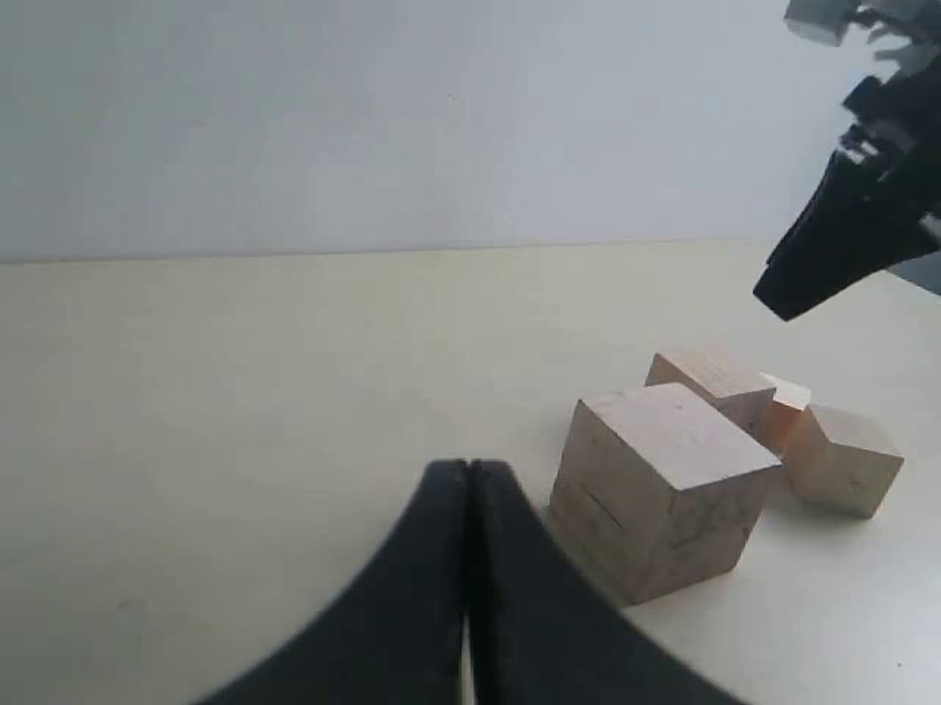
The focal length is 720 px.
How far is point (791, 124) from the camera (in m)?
0.966
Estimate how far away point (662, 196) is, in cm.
92.8
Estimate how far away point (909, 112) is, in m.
0.262
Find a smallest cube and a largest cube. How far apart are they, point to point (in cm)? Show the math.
Smallest cube: at (784, 404), depth: about 51.9 cm
Largest cube: at (669, 485), depth: about 34.7 cm
Difference in the image plane: about 13.0 cm
Depth difference = 51.9 - 34.7 = 17.2 cm
Straight-line distance = sqrt(difference in the image plane^2 + depth difference^2) = sqrt(13.0^2 + 17.2^2) = 21.6 cm
